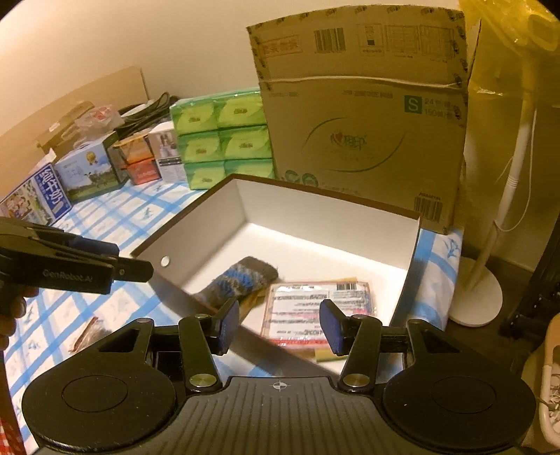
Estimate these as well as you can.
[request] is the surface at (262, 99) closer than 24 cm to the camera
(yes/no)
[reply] No.
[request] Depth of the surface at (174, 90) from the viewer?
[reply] 138.2 cm.
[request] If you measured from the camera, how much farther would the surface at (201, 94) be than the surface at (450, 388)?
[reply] 123.7 cm.
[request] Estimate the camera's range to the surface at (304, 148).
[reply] 51.6 cm.
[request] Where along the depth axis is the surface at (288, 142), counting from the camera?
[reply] 53.0 cm.
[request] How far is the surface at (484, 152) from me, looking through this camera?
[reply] 57.8 cm.
